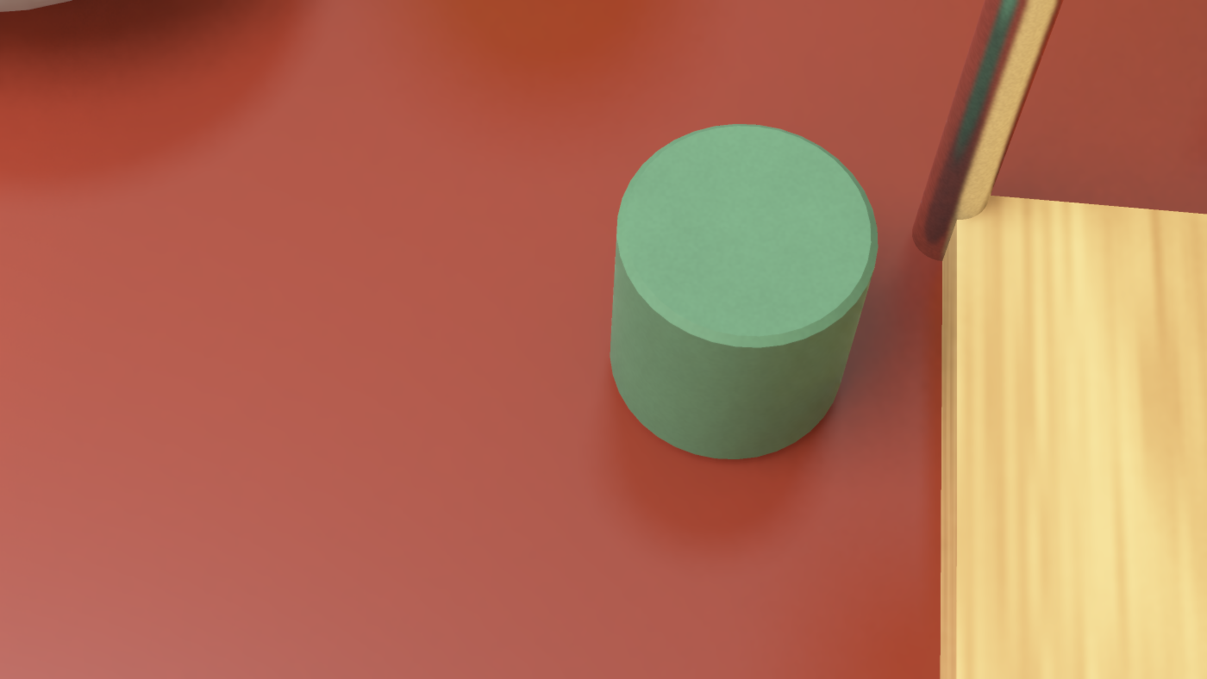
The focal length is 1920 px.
- What width must the gripper clear to close on the cylinder at pixel (738, 288) in cm?
- Around 3.7 centimetres, I'd say.
- The cylinder at pixel (738, 288), length end to end in cm?
- Best guess, 5.3 centimetres.
- how far away is the cylinder at pixel (738, 288) from the camera in this shot
(in cm)
- It's roughly 27.7 centimetres from the lens.
